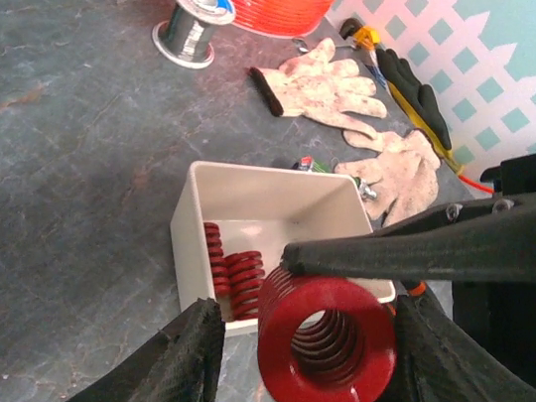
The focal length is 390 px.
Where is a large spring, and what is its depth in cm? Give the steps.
Position in the image: (329, 368)
Opposite edges: (259, 345), (394, 349)
Span in the image = √((394 − 259)² + (349 − 345)²) = 135 px
Real span ≈ 3.0 cm
Depth = focal length × real span ÷ span in the image = 390 × 3.0 ÷ 135 = 8.7 cm
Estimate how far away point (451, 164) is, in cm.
66.4
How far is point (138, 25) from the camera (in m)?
0.399
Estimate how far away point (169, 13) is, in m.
0.433
